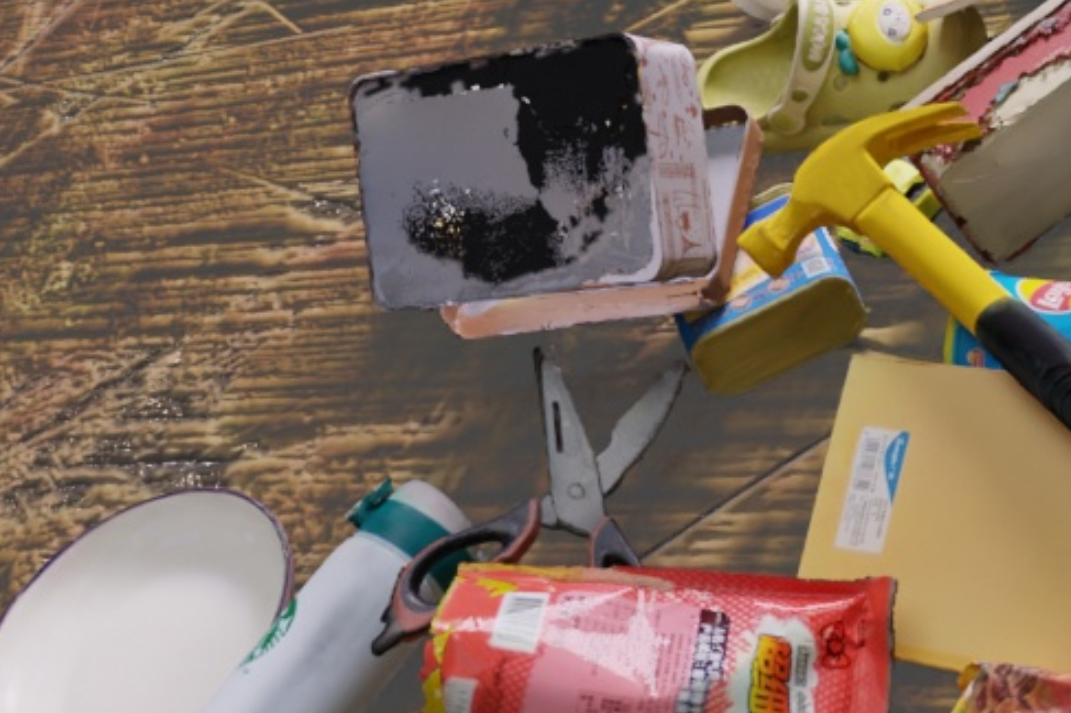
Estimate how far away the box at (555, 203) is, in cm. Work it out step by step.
Edge pixels: (357, 180), (754, 180)
True span ≈ 21.7 cm
Apparent span = 754 - 357 = 397 px
Focal length ≈ 2020 px
Distance = focal length * true span / apparent span = 2020 * 21.7 / 397 = 110.4 cm
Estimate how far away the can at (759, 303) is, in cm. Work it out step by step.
Edge pixels: (677, 326), (841, 252)
True span ≈ 9.8 cm
Apparent span = sqrt((841 - 677)^2 + (326 - 252)^2) = 180 px
Distance = focal length * true span / apparent span = 2020 * 9.8 / 180 = 110.0 cm
